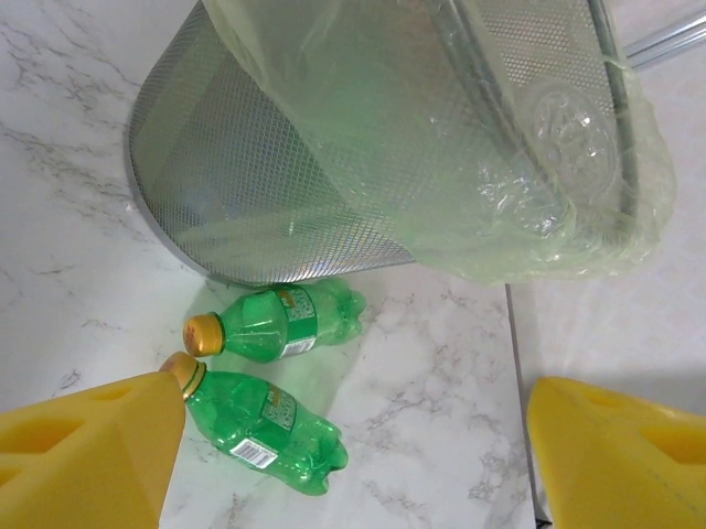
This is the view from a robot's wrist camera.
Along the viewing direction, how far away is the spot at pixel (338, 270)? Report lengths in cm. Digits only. 29.3
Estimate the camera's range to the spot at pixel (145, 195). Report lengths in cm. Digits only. 31.3
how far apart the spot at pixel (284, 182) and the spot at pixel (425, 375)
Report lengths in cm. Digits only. 38.8
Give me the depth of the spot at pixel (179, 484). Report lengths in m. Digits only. 0.308
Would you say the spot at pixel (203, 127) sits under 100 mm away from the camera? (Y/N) N
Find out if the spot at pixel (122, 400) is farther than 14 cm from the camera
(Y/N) N
